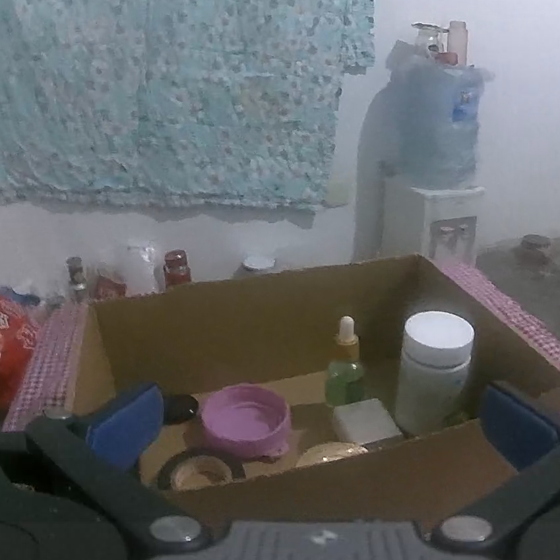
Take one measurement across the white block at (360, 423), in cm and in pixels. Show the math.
True size ≈ 4.6 cm
Opposite edges: (335, 429), (390, 416)
Size in the image = √((390 - 335)² + (429 - 416)²) = 57 px
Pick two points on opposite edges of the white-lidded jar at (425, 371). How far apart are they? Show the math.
True size ≈ 5.3 cm
Opposite edges: (399, 369), (470, 377)
Size in the image = √((470 - 399)² + (377 - 369)²) = 71 px
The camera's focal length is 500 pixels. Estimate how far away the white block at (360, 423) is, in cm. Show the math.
Depth = focal length × true size / size in the image = 500 × 4.6 / 57 = 40.4 cm
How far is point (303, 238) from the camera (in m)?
1.691
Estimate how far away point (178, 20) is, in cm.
122.2
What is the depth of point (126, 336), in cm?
39.8
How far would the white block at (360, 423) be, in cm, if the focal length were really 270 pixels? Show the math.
Depth = focal length × true size / size in the image = 270 × 4.6 / 57 = 21.8 cm
